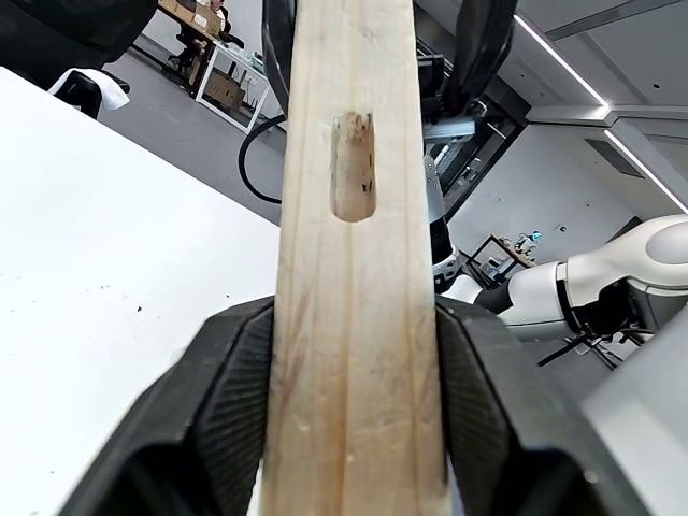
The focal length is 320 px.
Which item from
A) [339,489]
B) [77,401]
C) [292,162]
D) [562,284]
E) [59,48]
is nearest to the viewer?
[339,489]

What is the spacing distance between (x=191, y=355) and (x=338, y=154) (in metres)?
0.071

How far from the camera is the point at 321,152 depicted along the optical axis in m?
0.095

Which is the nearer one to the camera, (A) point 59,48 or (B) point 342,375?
(B) point 342,375

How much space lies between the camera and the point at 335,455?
0.072m

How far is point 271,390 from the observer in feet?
0.250

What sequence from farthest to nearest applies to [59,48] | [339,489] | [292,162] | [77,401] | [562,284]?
[59,48]
[562,284]
[77,401]
[292,162]
[339,489]

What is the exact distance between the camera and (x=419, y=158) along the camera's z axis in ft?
0.307

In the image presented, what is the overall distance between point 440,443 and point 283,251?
0.195ft

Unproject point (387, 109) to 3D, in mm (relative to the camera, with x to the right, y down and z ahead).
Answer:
(11, -52, 99)

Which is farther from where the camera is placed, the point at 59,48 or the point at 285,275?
the point at 59,48

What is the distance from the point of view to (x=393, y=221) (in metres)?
0.087

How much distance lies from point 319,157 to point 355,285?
0.132 feet

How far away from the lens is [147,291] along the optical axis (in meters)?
0.331

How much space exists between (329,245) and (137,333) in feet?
0.918

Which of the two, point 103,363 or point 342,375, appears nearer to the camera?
point 342,375

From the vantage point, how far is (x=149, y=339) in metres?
0.291

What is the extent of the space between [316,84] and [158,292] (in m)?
0.311

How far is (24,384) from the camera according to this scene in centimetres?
21.2

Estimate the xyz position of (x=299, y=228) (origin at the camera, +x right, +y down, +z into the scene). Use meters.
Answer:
(-0.014, -0.014, 0.087)

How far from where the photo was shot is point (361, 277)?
0.082 m

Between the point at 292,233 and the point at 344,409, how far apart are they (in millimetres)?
46

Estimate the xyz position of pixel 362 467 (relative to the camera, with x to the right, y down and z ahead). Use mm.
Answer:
(3, 41, 71)
